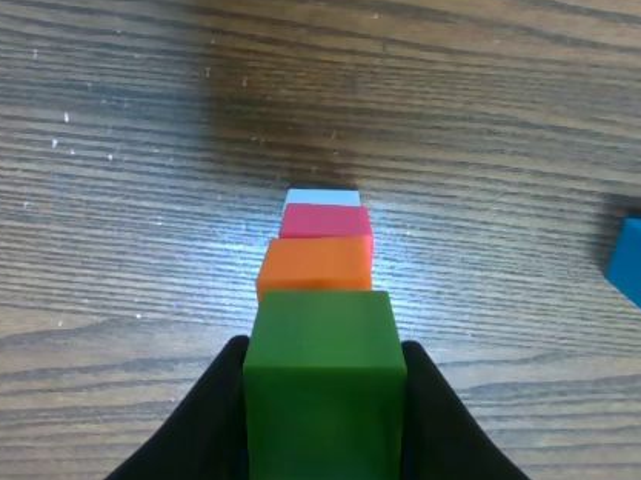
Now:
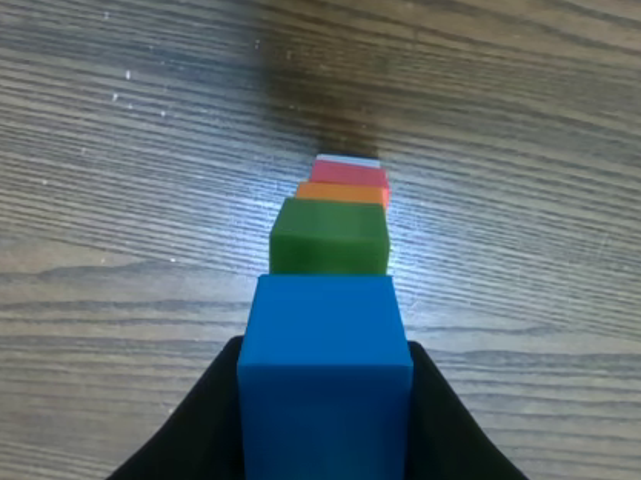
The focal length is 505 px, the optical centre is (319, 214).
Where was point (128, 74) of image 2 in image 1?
[66, 117]
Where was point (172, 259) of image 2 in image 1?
[138, 315]
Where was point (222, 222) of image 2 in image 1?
[188, 270]
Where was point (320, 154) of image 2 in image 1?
[291, 188]
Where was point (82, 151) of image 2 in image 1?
[24, 205]
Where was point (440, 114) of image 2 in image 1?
[419, 133]
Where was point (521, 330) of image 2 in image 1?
[528, 358]
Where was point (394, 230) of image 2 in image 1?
[379, 263]
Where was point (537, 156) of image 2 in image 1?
[529, 170]
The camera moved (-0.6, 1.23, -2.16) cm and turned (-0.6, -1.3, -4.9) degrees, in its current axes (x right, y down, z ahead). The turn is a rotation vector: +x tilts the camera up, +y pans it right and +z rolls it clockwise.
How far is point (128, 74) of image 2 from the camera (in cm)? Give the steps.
Match in image 1: (66, 117)
Lens distortion: small
Without the rotation = (66, 117) rotated by (0.6, 1.3, 4.9) degrees = (89, 92)
Parallax in x = 89 - 128 = -39 px
Pixels from centre = 89 - 319 = -230 px
Depth = (focal length * move right - pixels from centre * move ahead) / parallax = (505 * (-0.6) - (-230) * (-2.16)) / (-39) = (-303 - 496.8) / (-39) = -799.8 / (-39) = 20.5 cm
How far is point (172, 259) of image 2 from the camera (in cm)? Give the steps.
Match in image 1: (138, 315)
Lens distortion: small
Without the rotation = (138, 315) rotated by (0.6, 1.3, 4.9) degrees = (144, 294)
Parallax in y = 294 - 259 = 35 px
Pixels from centre = 294 - 214 = 80 px
Depth = (focal length * move down - pixels from centre * move ahead) / parallax = (505 * 1.23 - 80 * (-2.16)) / 35 = (621.15 - (-172.8)) / 35 = 793.95 / 35 = 22.7 cm
